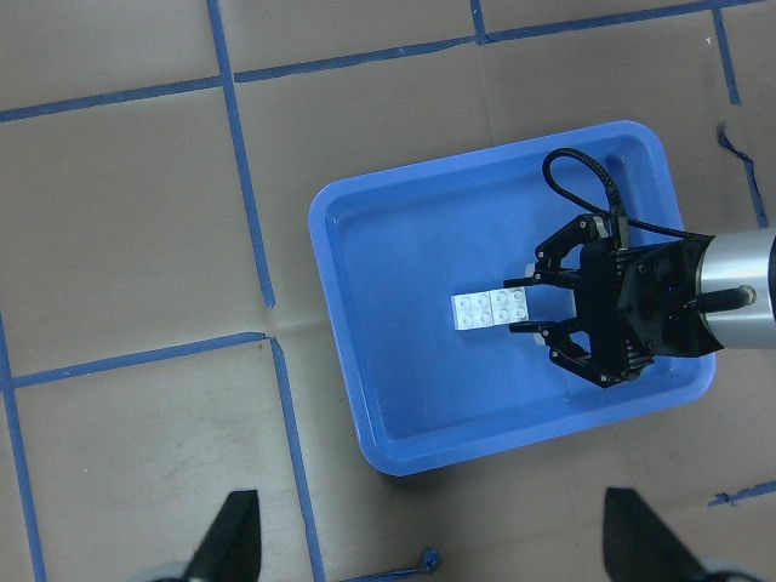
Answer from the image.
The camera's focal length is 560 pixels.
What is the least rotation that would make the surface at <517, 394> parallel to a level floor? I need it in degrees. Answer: 0 deg.
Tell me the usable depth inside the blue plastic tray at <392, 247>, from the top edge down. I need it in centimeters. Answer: 3.1 cm.
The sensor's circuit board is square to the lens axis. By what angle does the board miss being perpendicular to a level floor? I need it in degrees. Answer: 86 deg.
